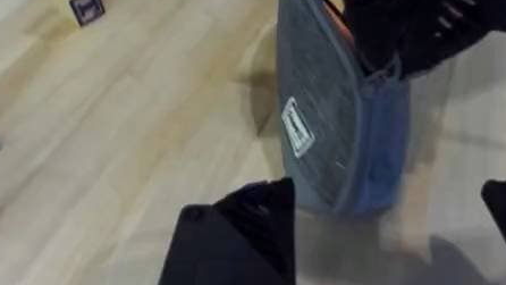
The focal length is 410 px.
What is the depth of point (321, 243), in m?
0.277
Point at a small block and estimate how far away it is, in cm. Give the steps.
Pixel: (86, 3)
Edge pixels: (75, 13), (101, 0)
Size in the image = √((101 − 75)² + (13 − 0)²) = 29 px
Physical size ≈ 2.7 cm
Depth = focal length × physical size ÷ size in the image = 410 × 2.7 ÷ 29 = 38.2 cm
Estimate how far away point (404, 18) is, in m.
0.200
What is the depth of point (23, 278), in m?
0.258
